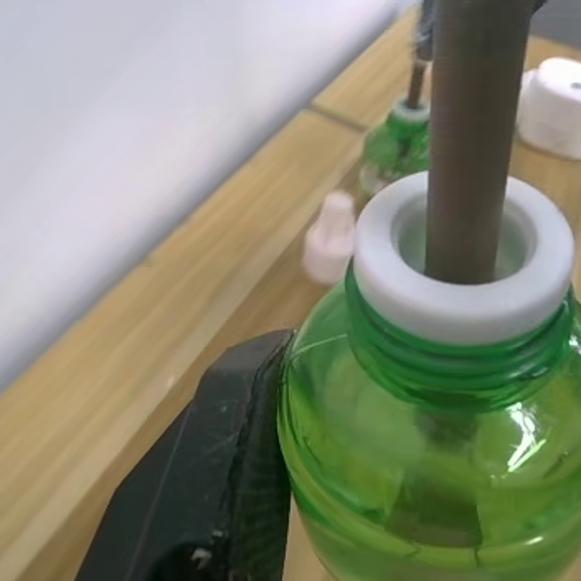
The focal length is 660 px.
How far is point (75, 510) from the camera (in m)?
0.214
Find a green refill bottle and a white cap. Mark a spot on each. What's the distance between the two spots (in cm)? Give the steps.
Green refill bottle: pixel (451, 467), depth ~ 6.8 cm
White cap: pixel (330, 236), depth ~ 29.8 cm
Offset in the image plane ~ 5.2 cm
Depth offset = 29.8 - 6.8 = 23.0 cm
Total distance = sqrt(offset in the image plane**2 + depth offset**2) = sqrt(5.2**2 + 23.0**2) = 23.6 cm
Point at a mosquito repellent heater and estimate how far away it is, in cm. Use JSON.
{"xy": [566, 103], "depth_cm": 39.5}
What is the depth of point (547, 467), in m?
0.070
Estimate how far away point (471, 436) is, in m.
0.068
